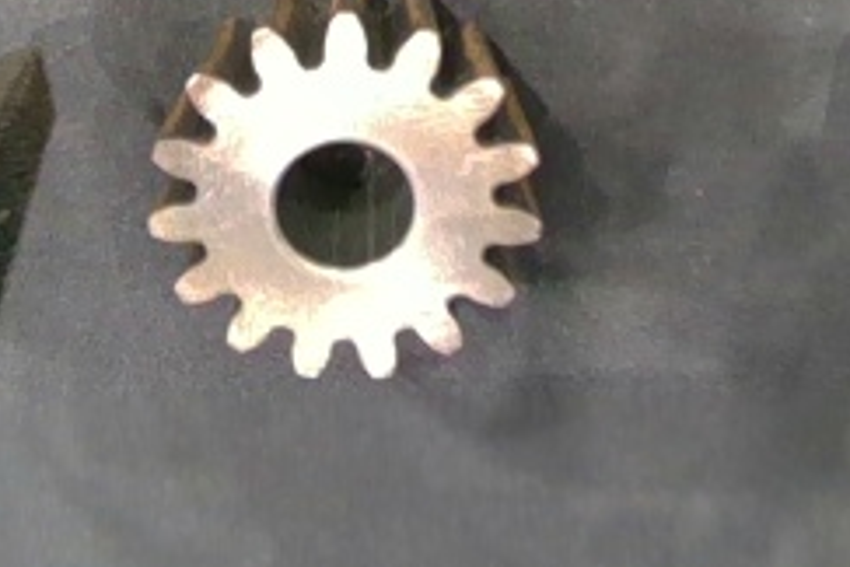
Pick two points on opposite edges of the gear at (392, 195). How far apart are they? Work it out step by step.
True size ≈ 3.8 cm
Endpoints: (183, 102), (509, 247)
Apparent size = √((509 − 183)² + (247 − 102)²) = 357 px
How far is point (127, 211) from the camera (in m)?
0.15
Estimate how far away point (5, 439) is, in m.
0.16
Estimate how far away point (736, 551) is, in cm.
16.9
